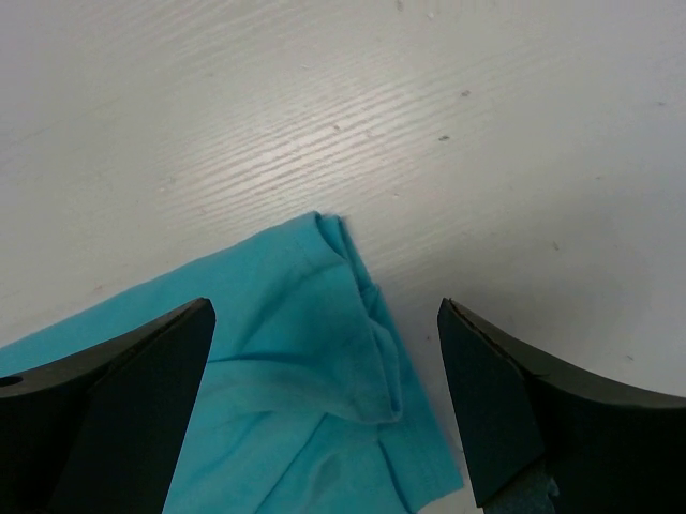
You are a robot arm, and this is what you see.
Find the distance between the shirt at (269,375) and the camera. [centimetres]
The photo places the shirt at (269,375) at a depth of 22.3cm.
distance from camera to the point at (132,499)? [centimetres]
By my estimate, the point at (132,499) is 9.4cm from the camera.
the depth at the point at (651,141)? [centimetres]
From the lens, the point at (651,141) is about 18.7cm away.
